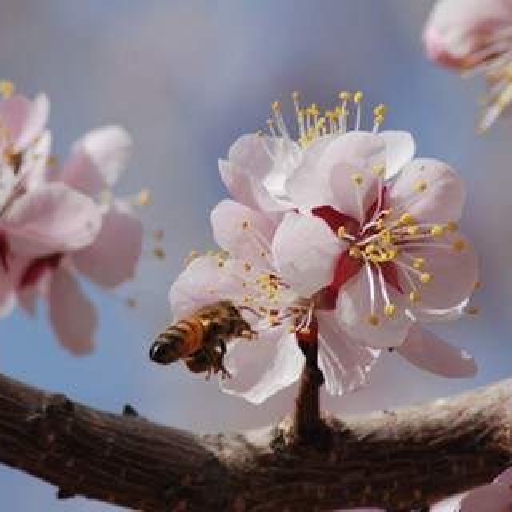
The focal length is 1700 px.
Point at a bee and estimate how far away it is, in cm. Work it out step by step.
Position in the image: (202, 338)
Edges: (151, 359), (245, 320)
Apparent size = sqrt((245 - 151)**2 + (359 - 320)**2) = 102 px
Physical size ~ 1.0 cm
Distance = focal length * physical size / apparent size = 1700 * 1.0 / 102 = 16.7 cm
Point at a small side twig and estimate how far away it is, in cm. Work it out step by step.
Position in the image: (309, 394)
Edges: (308, 336), (308, 444)
Apparent size = 444 - 336 = 108 px
Physical size ~ 1.1 cm
Distance = focal length * physical size / apparent size = 1700 * 1.1 / 108 = 17.3 cm
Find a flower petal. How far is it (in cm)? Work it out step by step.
Position in the image: (52, 221)
Edges: (4, 228), (100, 213)
Apparent size = sqrt((100 - 4)**2 + (228 - 213)**2) = 97 px
Physical size ~ 1.2 cm
Distance = focal length * physical size / apparent size = 1700 * 1.2 / 97 = 21.0 cm
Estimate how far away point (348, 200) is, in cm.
17.0
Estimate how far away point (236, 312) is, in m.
0.176
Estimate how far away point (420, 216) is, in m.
0.170
